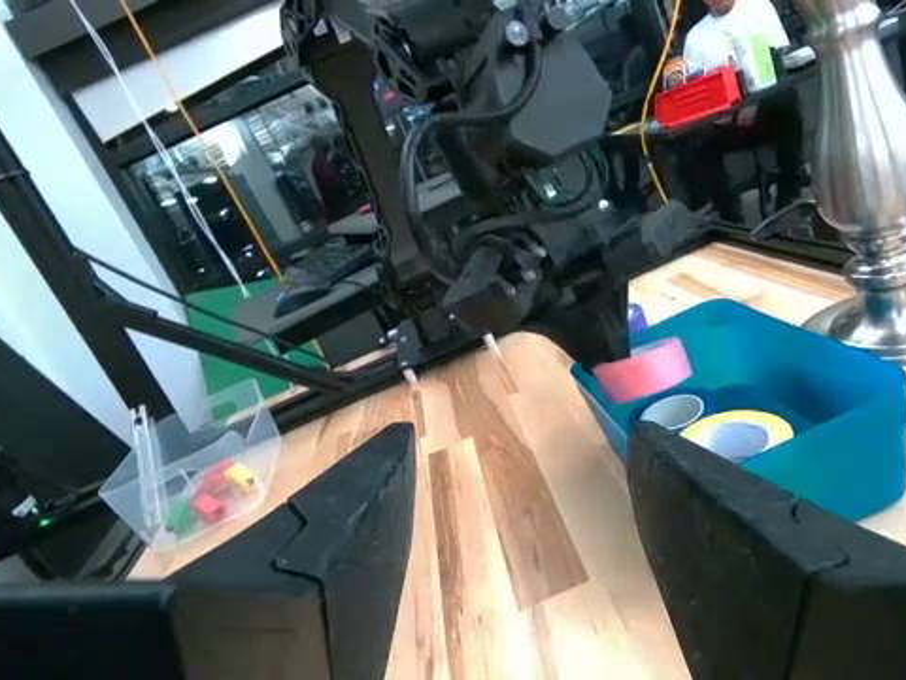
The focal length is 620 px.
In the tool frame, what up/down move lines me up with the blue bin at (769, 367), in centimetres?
The up/down move of the end effector in its own frame that lines it up with the blue bin at (769, 367) is 10.7 centimetres down.
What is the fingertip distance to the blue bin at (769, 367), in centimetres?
About 36.6 centimetres from the blue bin at (769, 367).
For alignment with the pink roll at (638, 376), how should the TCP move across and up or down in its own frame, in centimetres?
It's 9.5 centimetres to the right and 10.4 centimetres down.
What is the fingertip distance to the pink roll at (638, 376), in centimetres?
About 30.4 centimetres from the pink roll at (638, 376).
